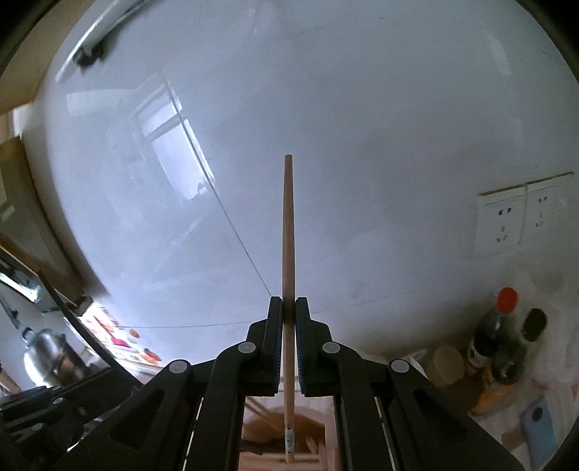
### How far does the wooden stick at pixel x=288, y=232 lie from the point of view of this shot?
127 mm

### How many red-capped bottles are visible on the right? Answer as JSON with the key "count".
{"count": 1}

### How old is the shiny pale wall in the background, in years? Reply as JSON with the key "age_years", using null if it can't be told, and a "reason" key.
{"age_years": null, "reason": "The wall's age can't be told from a photo."}

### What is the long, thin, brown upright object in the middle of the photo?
A wooden stick

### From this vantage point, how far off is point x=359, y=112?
161 mm

